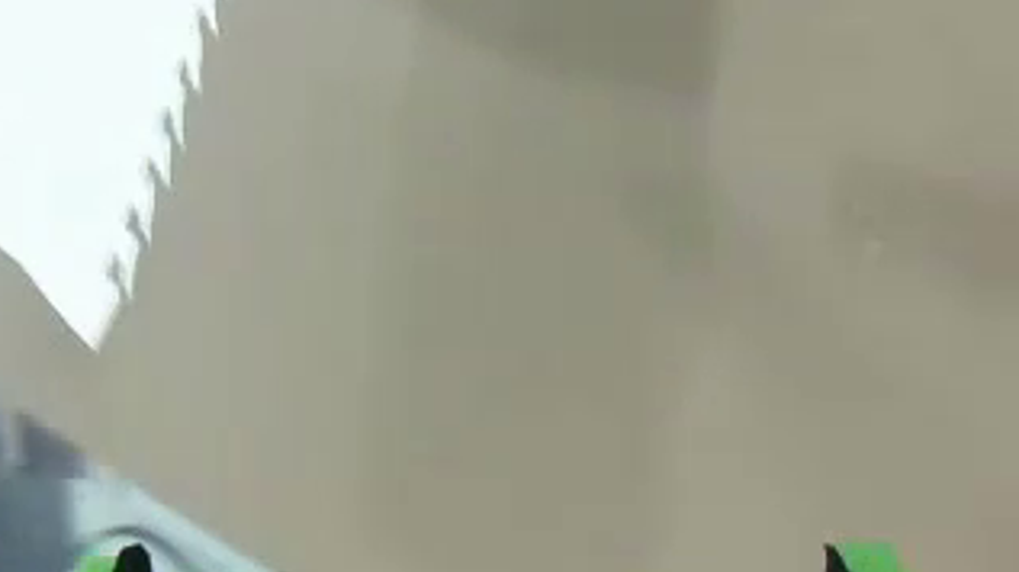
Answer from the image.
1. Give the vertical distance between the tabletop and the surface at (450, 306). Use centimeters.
Its height is 0.0 cm.
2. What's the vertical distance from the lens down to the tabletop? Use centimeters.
The camera is at 31.9 cm.
